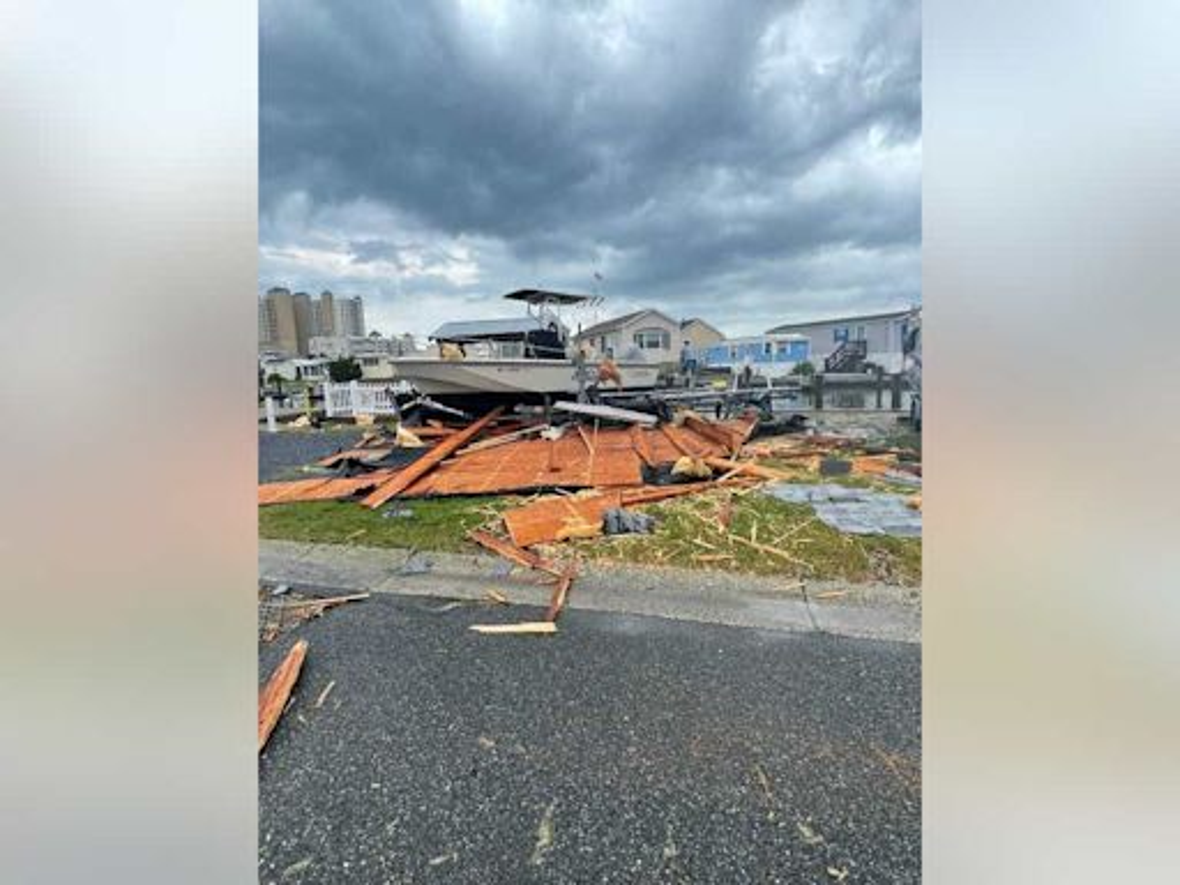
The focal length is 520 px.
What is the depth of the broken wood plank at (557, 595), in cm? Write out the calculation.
Edges: (569, 569), (548, 621)
Real span: about 32.8 cm
Span in the image = sqrt((569 - 548)^2 + (621 - 569)^2) = 56 px
Distance = focal length * real span / span in the image = 520 * 32.8 / 56 = 304.6 cm
